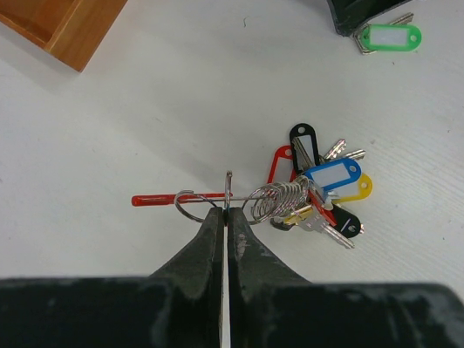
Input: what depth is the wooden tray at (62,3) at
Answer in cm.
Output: 35.5 cm
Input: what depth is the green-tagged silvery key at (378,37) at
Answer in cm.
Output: 29.0 cm
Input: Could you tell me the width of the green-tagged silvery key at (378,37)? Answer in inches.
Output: 0.9 in
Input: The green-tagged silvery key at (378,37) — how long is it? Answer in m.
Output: 0.050 m
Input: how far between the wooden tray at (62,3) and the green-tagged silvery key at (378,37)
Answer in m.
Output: 0.317 m
